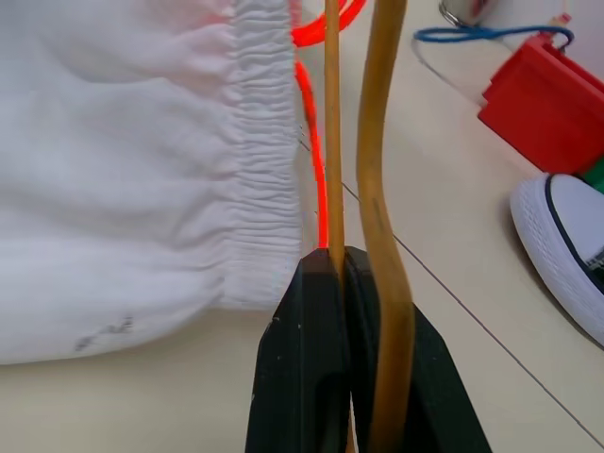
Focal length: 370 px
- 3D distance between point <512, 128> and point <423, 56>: 12.2 centimeters.
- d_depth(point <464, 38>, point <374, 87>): 39.7 centimeters.
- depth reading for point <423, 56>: 39.2 centimeters.
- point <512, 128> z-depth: 34.2 centimeters.
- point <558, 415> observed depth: 20.5 centimeters.
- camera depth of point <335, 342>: 6.3 centimeters.
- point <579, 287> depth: 23.3 centimeters.
